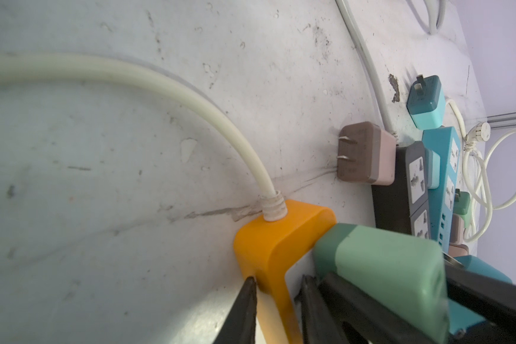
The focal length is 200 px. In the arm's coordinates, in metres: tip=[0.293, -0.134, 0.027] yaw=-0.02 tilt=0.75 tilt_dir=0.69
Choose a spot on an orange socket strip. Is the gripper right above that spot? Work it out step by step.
Orange socket strip: at (270, 243)
Spot straight below the gripper: (278, 290)
Offset right in the picture ≈ -0.006 m
Offset up in the picture ≈ 0.023 m
Picture right, in the arm's axes = (cos(yaw), sin(yaw)) = (cos(-0.02), sin(-0.02)) = (1.000, -0.020)
Picture up, in the arm's axes = (-sin(yaw), cos(yaw)) = (0.020, 1.000)
Move = offset right × picture right + offset up × picture up = -0.006 × (1.000, -0.020) + 0.023 × (0.020, 1.000) = (-0.006, 0.023) m
Goal = tip + move = (0.293, -0.134) + (-0.006, 0.023) = (0.287, -0.111) m
Distance to move = √((-0.006)² + 0.023²) = 0.024 m
Lined up (within 0.02 m)? 0.024 ≥ 0.02, so no
